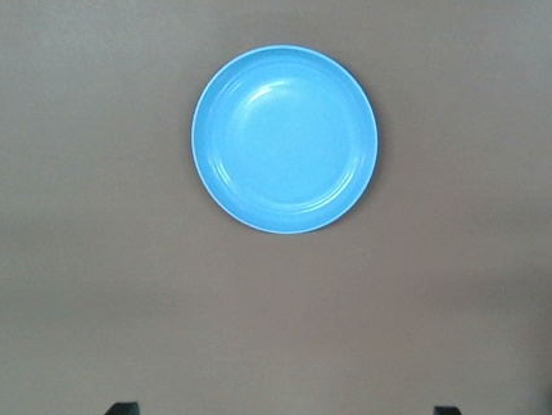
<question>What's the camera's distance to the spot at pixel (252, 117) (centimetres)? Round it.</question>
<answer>approx. 55 centimetres</answer>
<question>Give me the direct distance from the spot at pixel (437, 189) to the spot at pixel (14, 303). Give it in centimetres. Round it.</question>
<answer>approx. 54 centimetres</answer>
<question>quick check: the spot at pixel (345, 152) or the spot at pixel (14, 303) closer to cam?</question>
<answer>the spot at pixel (345, 152)</answer>
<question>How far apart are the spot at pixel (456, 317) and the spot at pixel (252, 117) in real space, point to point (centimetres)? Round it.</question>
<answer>approx. 33 centimetres</answer>
